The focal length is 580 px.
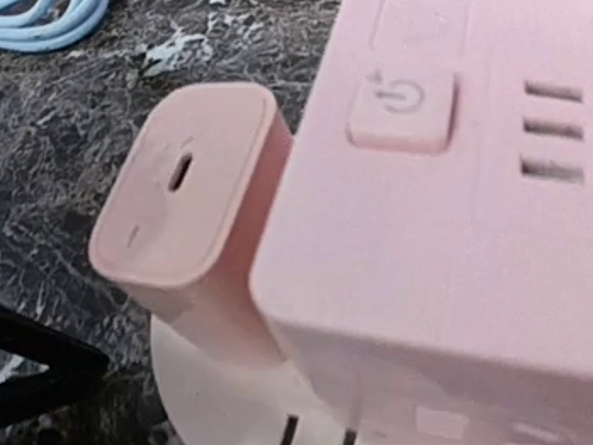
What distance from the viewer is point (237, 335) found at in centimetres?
10.7

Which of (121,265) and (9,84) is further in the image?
(9,84)

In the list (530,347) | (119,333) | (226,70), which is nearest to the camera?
(530,347)

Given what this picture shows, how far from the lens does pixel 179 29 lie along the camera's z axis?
0.800ft

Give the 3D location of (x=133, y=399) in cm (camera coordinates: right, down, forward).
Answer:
(-4.7, 5.1, 15.8)

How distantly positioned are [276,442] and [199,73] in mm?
155

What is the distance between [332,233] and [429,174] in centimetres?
1.3

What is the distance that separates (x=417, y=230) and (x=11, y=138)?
231mm

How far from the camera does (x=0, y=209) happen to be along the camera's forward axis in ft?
0.712

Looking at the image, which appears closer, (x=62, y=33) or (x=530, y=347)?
(x=530, y=347)

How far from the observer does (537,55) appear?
0.069 m

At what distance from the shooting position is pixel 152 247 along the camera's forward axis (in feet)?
0.304

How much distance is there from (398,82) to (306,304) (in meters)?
0.030

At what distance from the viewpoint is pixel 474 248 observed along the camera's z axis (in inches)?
2.31

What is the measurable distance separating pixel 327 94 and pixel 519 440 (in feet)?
0.191

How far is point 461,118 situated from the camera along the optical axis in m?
0.067

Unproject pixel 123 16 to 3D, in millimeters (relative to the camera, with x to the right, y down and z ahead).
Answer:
(-83, -102, 265)

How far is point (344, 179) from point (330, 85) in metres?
0.015

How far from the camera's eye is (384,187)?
0.065 meters

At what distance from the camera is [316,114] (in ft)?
0.237

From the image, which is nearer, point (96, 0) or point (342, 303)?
point (342, 303)

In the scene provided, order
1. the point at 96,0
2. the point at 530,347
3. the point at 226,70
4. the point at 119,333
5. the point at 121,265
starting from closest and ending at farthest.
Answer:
the point at 530,347 → the point at 121,265 → the point at 119,333 → the point at 226,70 → the point at 96,0

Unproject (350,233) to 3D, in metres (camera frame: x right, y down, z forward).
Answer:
(0.006, 0.001, 0.063)
